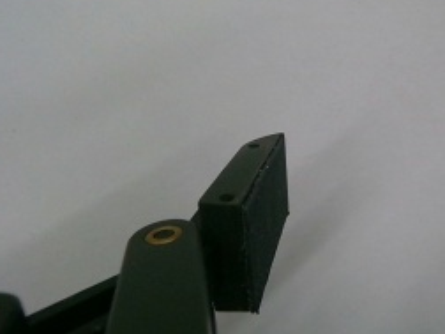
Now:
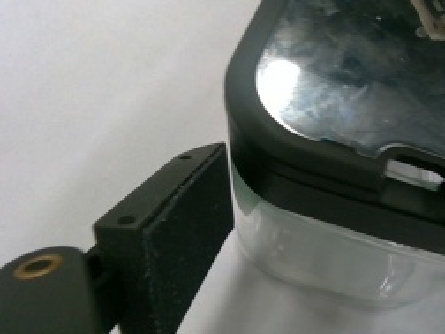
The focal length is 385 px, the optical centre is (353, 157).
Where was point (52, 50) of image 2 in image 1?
out of view
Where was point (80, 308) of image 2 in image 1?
on the gripper
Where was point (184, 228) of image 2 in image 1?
on the gripper
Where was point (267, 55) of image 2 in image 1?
out of view
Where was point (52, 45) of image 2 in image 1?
out of view
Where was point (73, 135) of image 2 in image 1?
out of view
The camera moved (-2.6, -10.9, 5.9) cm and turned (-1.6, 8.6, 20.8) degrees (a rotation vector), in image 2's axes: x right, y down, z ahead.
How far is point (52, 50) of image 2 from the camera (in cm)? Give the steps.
Same point in image 1: out of view, so can't triangulate
Estimated depth ≈ 15.8 cm
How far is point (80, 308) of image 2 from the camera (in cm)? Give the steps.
Same point in image 1: it moves with the camera, so can't triangulate
Estimated depth ≈ 5.3 cm
